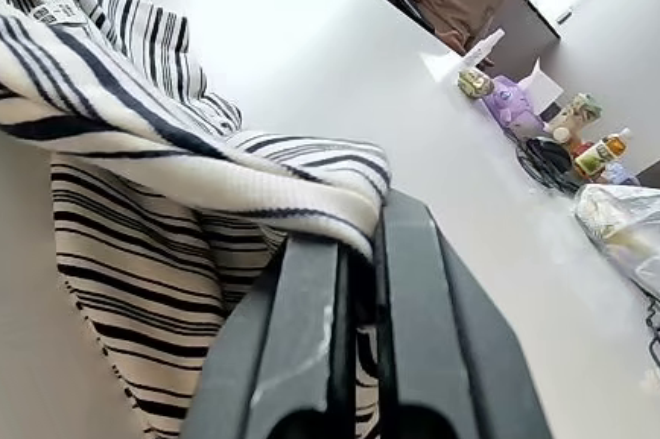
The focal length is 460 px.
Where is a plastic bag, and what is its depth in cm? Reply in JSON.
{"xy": [634, 222], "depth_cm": 83.1}
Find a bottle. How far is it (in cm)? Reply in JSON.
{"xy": [604, 152], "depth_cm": 111.9}
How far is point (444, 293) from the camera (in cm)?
6.7
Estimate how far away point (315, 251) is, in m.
0.070
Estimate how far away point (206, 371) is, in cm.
6.4
